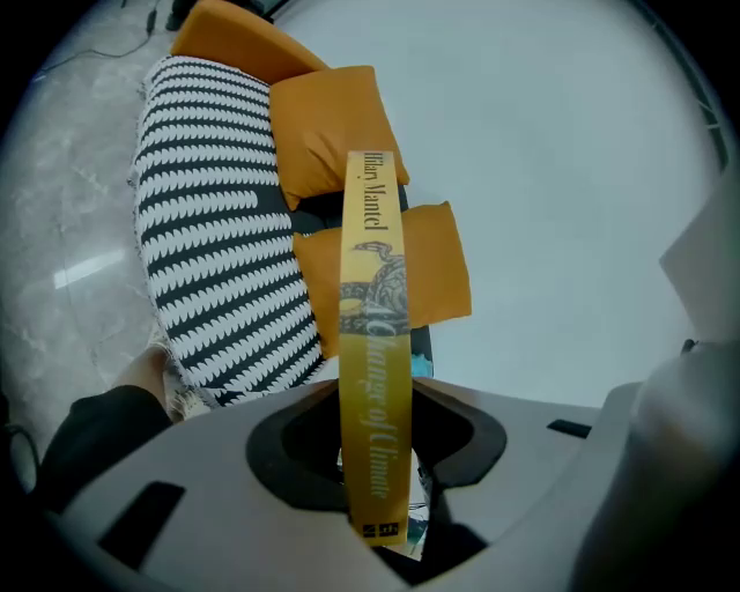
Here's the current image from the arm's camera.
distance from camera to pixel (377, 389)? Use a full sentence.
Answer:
Pixel (377, 389) lies at roughly 0.087 m from the camera.
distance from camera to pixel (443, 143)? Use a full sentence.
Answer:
Pixel (443, 143) lies at roughly 0.435 m from the camera.
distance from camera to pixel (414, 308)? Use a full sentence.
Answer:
Pixel (414, 308) lies at roughly 0.474 m from the camera.
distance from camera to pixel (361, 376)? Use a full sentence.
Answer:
Pixel (361, 376) lies at roughly 0.089 m from the camera.
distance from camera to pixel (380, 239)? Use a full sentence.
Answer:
Pixel (380, 239) lies at roughly 0.103 m from the camera.
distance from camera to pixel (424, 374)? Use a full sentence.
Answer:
Pixel (424, 374) lies at roughly 0.633 m from the camera.
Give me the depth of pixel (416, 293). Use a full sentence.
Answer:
The z-distance from the camera to pixel (416, 293) is 0.466 m.
